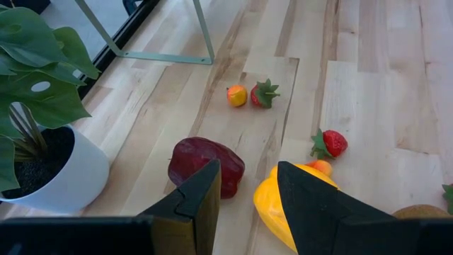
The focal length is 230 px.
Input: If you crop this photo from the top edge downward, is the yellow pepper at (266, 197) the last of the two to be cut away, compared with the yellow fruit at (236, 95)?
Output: Yes.
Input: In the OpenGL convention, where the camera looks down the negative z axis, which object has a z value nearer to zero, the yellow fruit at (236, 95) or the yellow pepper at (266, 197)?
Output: The yellow pepper.
